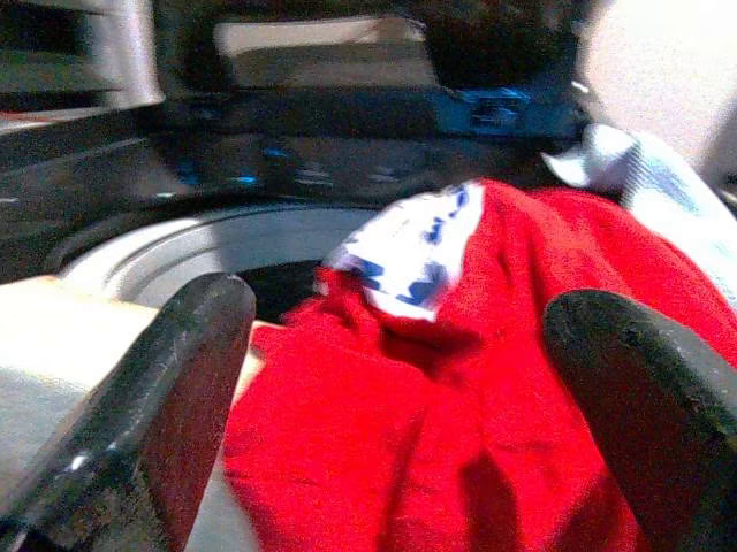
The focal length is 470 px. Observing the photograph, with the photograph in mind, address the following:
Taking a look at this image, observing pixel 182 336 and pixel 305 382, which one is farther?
pixel 305 382

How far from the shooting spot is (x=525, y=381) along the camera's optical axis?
5.86 inches

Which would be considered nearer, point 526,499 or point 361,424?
point 526,499

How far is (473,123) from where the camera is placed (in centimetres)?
50.5

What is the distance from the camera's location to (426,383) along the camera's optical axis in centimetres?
16.5

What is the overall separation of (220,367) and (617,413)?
0.070m

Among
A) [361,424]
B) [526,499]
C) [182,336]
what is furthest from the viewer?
[361,424]

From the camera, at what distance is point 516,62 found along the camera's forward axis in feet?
1.500

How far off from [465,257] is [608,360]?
0.394 feet

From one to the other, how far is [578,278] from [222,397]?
0.463 feet

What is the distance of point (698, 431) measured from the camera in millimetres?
62

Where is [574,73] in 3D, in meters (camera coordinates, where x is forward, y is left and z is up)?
(0.456, -0.206, 0.198)

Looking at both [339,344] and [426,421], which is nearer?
[426,421]

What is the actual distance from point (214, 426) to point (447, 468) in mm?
77

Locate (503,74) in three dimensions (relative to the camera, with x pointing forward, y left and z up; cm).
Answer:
(46.6, -13.9, 20.0)

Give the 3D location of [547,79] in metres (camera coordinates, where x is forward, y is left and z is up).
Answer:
(0.459, -0.181, 0.192)

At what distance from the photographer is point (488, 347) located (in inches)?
6.71

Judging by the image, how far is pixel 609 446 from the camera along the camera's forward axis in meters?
0.085

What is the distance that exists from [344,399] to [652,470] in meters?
0.104

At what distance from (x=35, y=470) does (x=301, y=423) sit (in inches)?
4.06

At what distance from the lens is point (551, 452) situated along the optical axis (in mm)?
128

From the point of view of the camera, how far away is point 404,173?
22.74 inches

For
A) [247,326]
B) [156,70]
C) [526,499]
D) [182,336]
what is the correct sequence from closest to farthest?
[182,336], [247,326], [526,499], [156,70]
